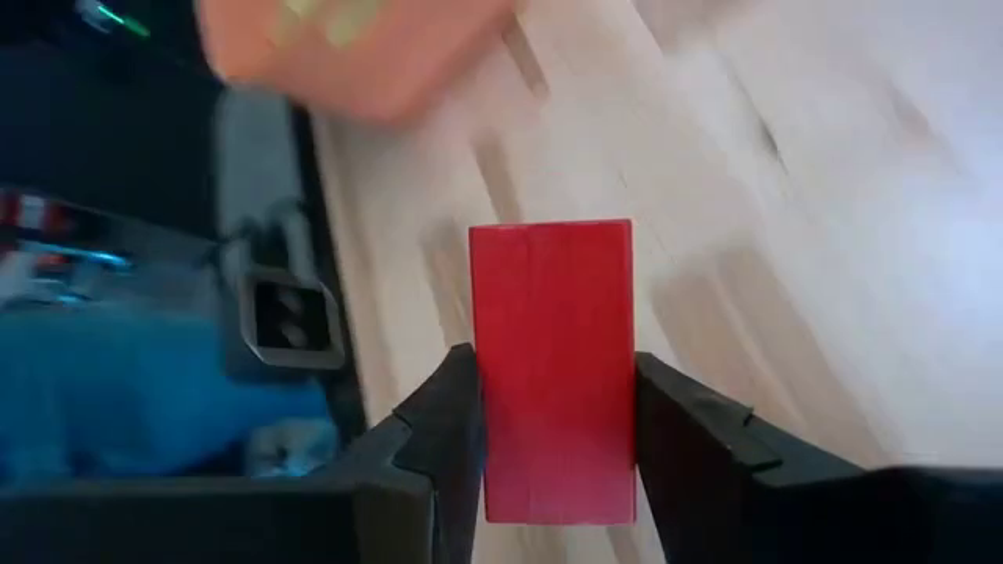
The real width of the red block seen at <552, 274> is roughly 28 millimeters.
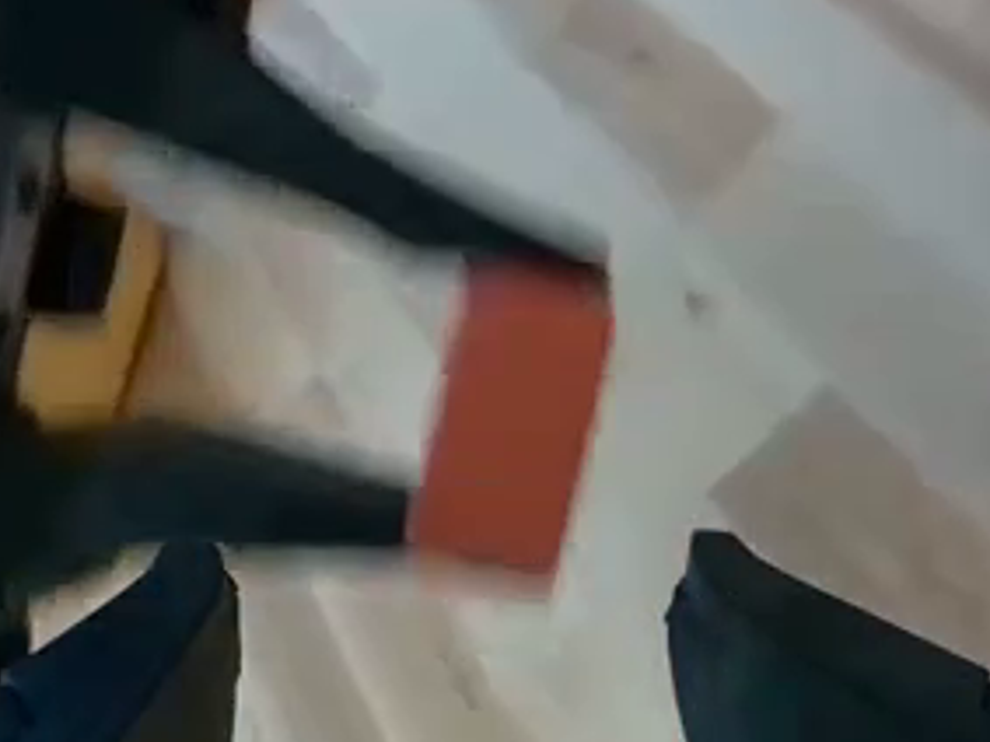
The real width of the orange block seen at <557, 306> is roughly 15 millimeters.
